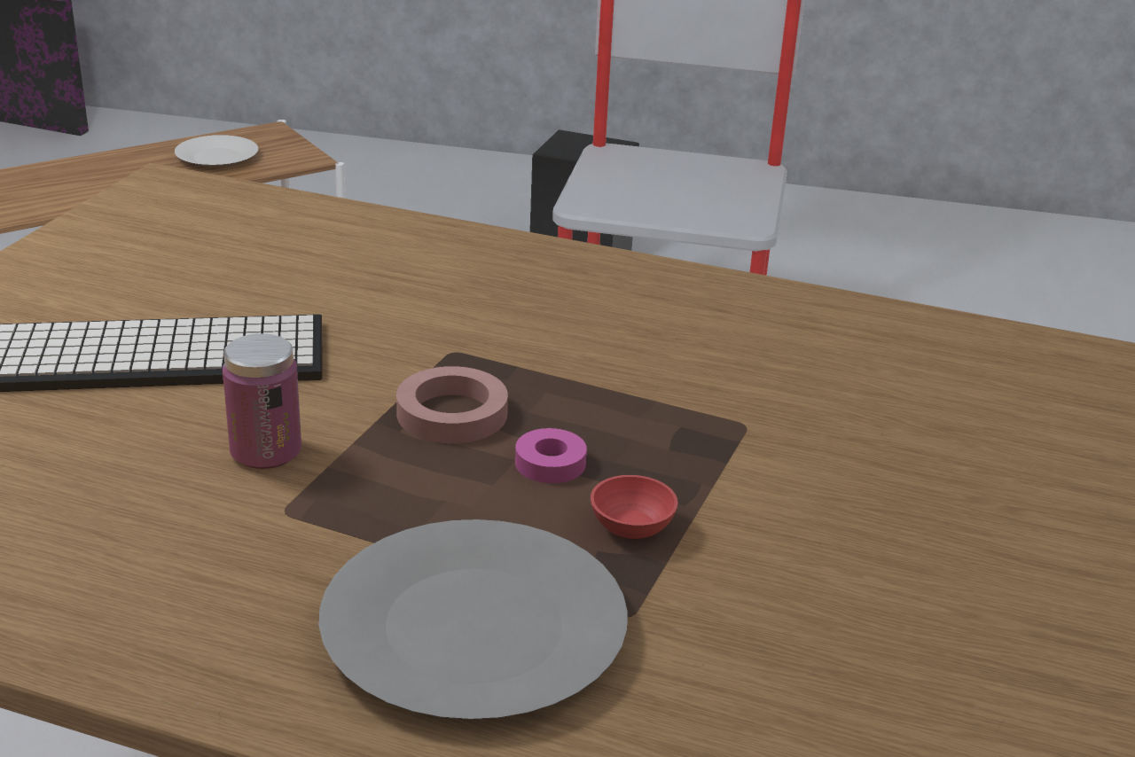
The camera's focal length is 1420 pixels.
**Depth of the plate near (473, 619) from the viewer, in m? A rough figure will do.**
It's 1.2 m away.

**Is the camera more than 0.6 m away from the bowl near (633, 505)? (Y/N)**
Y.

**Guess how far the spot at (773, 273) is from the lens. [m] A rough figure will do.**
About 3.6 m.

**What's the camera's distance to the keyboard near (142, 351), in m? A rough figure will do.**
Maybe 1.5 m.

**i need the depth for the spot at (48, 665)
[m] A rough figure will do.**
Close to 1.1 m.

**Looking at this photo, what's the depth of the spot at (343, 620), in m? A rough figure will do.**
It's 1.2 m away.

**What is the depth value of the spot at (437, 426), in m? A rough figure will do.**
Looks like 1.4 m.

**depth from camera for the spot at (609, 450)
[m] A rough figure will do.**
About 1.4 m.

